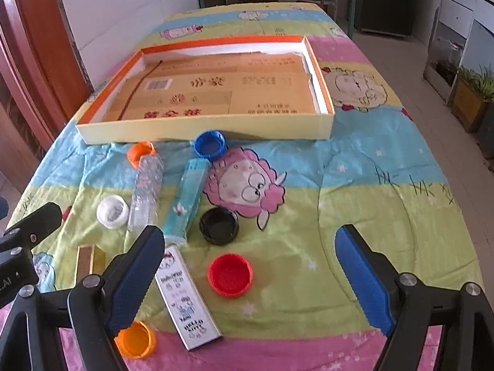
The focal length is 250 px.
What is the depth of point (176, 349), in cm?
12.8
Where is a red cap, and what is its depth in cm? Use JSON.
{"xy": [229, 272], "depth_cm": 16.6}
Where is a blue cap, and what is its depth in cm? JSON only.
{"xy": [209, 145], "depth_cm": 25.2}
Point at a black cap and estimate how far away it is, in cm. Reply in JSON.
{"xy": [218, 223], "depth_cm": 19.4}
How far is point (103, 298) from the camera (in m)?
0.061
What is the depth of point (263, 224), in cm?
19.4
